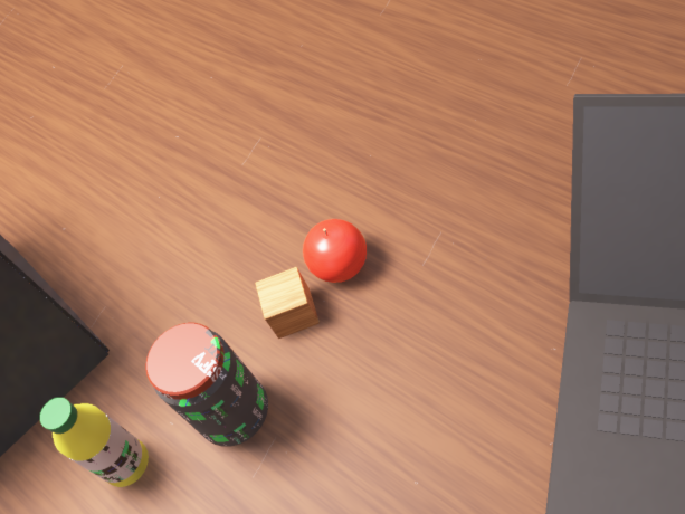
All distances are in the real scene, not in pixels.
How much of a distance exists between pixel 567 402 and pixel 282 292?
30.2 cm

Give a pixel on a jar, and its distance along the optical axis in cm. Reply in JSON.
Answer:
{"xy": [207, 383], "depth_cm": 75.8}

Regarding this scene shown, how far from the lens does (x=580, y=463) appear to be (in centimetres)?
75.5

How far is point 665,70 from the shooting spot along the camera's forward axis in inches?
38.16

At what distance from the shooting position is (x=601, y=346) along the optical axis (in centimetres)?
80.6

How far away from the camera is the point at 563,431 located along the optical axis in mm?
773

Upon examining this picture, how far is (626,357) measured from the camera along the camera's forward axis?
79.5cm

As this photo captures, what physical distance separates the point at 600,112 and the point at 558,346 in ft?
0.753

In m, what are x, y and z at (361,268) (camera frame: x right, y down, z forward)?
(0.021, 0.013, 0.934)

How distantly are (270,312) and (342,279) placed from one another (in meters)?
0.085

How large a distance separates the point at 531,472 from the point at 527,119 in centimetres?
41.2

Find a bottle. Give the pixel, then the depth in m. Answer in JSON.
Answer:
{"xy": [95, 441], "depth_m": 0.792}

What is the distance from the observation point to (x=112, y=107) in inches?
46.27

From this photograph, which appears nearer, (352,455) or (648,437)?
(648,437)

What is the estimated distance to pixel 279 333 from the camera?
905mm

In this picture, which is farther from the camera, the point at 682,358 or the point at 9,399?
the point at 9,399

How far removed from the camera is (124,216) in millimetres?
1064

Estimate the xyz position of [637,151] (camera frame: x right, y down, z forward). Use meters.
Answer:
(0.256, -0.092, 0.747)

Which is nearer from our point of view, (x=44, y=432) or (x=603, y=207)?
(x=603, y=207)

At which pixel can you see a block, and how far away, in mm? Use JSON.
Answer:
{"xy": [286, 303], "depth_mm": 878}
